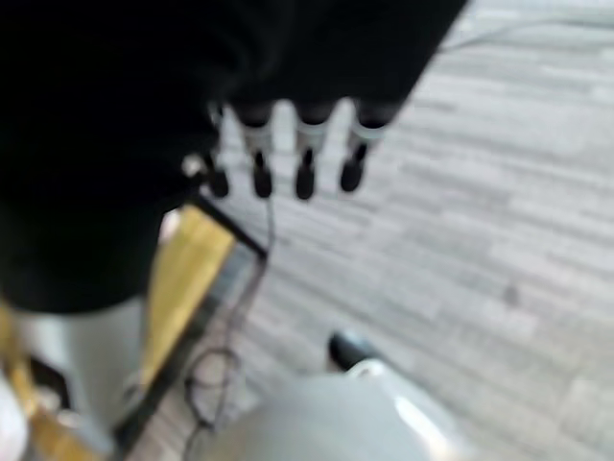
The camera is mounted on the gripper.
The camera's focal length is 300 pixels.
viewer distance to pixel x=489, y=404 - 19.5 inches
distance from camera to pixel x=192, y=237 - 26.6 inches
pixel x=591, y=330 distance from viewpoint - 19.2 inches
